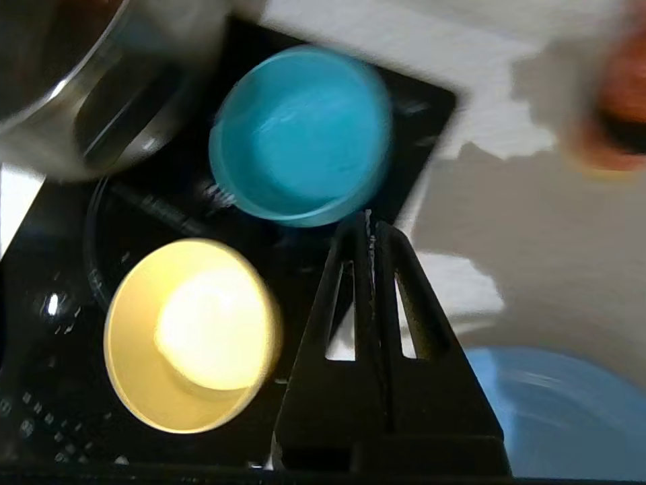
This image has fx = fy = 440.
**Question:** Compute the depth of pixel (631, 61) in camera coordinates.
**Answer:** 0.212 metres.

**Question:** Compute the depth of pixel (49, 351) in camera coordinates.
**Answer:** 0.354 metres.

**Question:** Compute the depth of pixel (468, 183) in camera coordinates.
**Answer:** 0.278 metres.

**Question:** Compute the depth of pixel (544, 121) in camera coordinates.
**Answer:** 0.271 metres.

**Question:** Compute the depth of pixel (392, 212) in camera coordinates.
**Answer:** 0.289 metres.

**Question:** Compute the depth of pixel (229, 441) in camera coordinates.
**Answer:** 0.296 metres.

